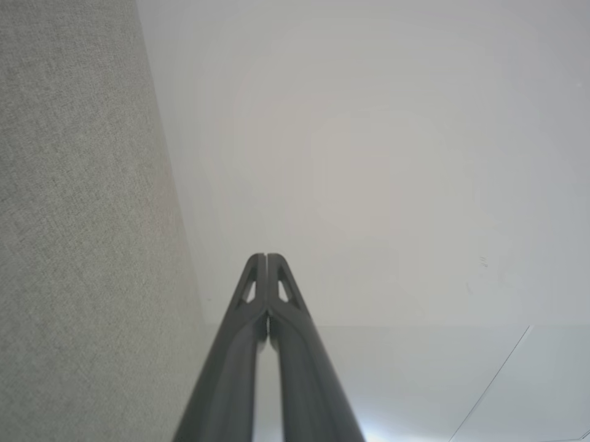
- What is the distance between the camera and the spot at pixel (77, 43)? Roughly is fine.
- 18 cm
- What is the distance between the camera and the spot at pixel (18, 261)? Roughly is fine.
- 14 cm
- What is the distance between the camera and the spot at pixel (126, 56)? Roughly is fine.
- 25 cm
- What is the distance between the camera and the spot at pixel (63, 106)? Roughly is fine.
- 17 cm
